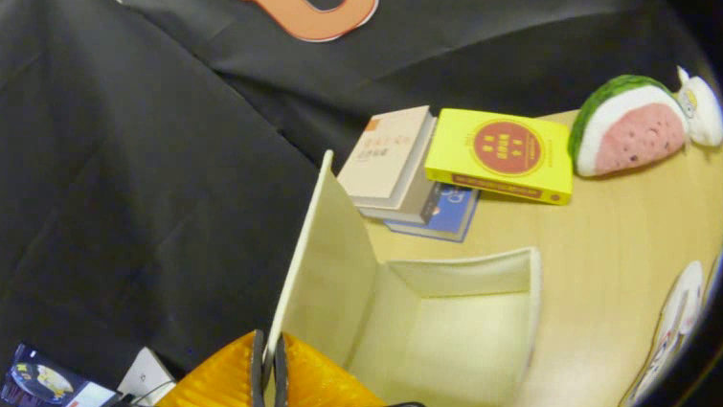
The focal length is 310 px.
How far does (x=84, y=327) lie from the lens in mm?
601

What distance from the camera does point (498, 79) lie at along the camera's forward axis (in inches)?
25.22

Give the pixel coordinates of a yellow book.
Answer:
[503, 154]

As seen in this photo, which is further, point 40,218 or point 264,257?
point 264,257

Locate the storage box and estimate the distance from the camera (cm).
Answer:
[450,325], 41.9 cm

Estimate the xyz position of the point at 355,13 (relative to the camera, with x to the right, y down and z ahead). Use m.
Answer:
(0.022, -0.509, 0.601)

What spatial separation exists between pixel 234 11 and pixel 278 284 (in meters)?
1.01

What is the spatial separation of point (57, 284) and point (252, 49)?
39.93 inches

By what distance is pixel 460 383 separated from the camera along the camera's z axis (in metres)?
0.34

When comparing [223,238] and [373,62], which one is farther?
[223,238]

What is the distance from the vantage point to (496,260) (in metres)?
0.34

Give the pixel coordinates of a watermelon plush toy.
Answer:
(627, 125)

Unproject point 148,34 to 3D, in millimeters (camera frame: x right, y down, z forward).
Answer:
(-593, -597, 624)

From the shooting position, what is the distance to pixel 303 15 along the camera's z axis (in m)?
0.63

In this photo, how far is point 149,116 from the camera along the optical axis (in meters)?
0.68

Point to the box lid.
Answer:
[316,267]

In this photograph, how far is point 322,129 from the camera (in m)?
0.95

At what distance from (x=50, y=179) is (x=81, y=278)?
0.36m

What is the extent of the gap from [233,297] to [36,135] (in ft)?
2.85

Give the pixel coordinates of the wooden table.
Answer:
(613, 248)

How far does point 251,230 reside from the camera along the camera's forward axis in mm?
935

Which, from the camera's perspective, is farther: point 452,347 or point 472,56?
point 472,56
